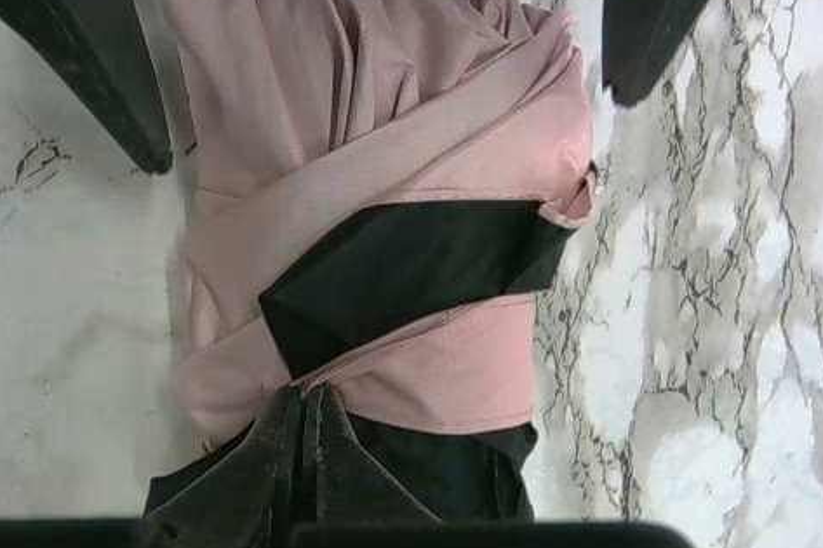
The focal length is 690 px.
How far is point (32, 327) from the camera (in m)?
0.17
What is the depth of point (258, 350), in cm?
14.2
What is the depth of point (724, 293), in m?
0.22
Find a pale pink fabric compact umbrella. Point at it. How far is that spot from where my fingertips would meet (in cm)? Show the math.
Where the fingertips would meet: at (307, 404), depth ≈ 14.9 cm
Pale pink fabric compact umbrella: at (394, 127), depth ≈ 12.7 cm
Forward = object depth - fingertip depth = 12.7 - 14.9 = -2.2 cm
Right of the fingertips ≈ 1.7 cm
Down from the fingertips ≈ -5.4 cm
Distance = √(forward² + right² + down²) = √((-2.2)² + 1.7² + (-5.4)²) = 6.1 cm
